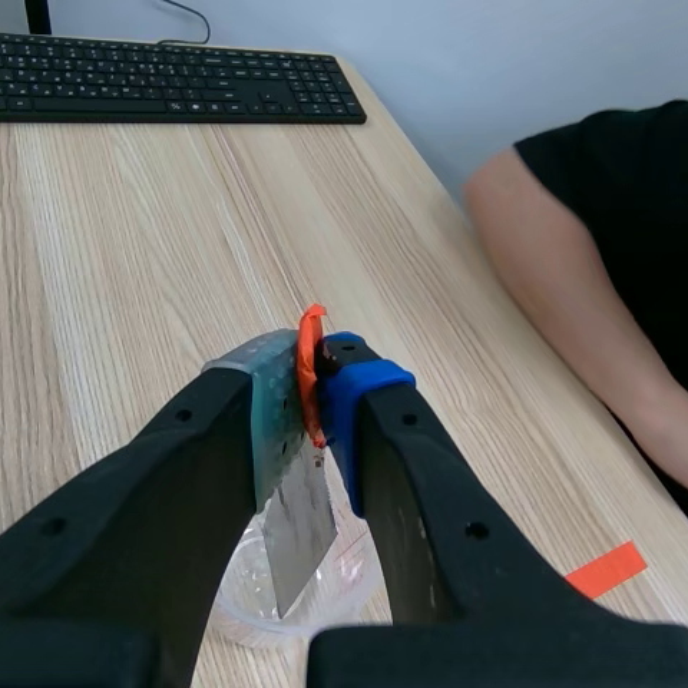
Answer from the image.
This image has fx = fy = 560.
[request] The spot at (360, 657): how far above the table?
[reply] ~11.5 inches
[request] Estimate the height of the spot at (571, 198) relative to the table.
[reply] ~3.8 inches
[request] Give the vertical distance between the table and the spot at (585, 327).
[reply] ~1.7 inches
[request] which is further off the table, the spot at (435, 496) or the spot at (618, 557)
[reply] The spot at (435, 496)
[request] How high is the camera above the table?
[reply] ~13.3 inches
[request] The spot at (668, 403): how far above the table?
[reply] ~1.5 inches
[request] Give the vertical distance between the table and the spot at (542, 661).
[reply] ~11.6 inches
